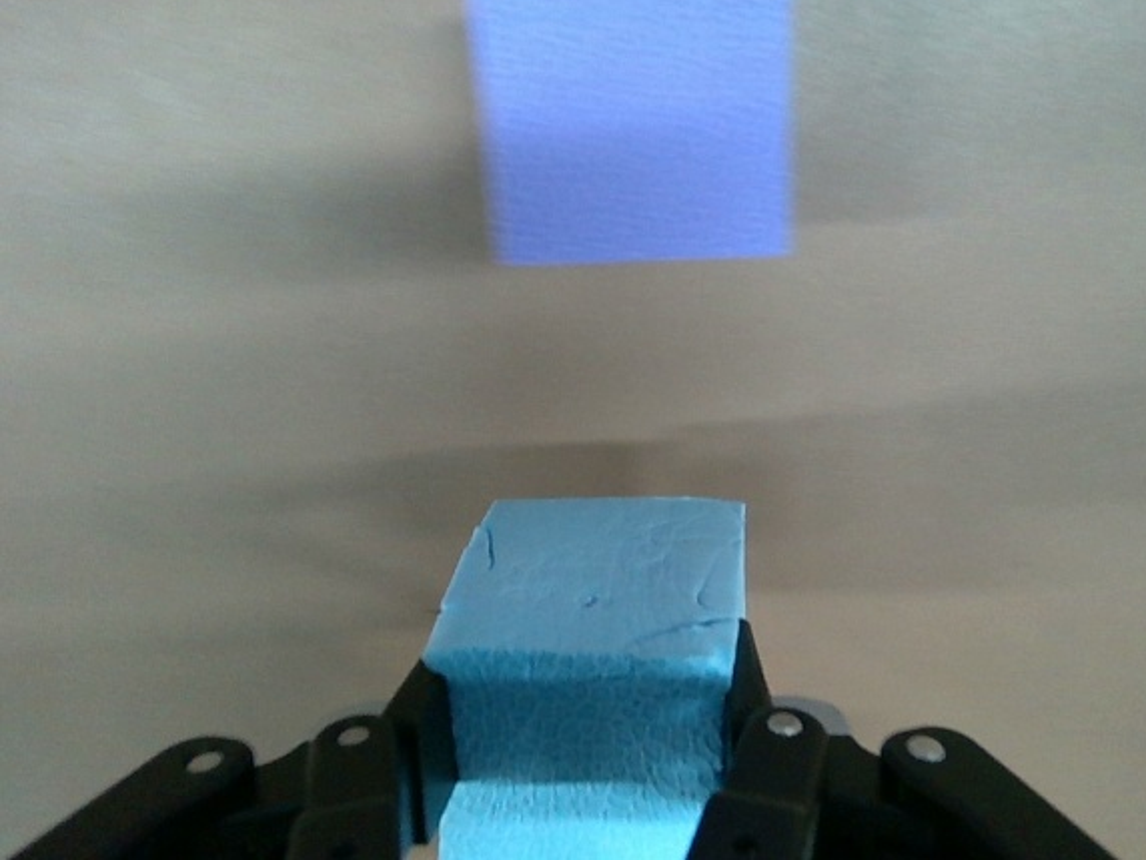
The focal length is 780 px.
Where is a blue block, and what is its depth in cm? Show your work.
Pixel: (634, 57)
Edge pixels: (478, 104), (789, 91)
Apparent size = √((789 - 478)² + (104 - 91)²) = 311 px
True size ≈ 5.9 cm
Depth = focal length · true size / apparent size = 780 · 5.9 / 311 = 14.8 cm
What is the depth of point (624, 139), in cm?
14.8
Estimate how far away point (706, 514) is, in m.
0.18
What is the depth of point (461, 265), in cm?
22.3
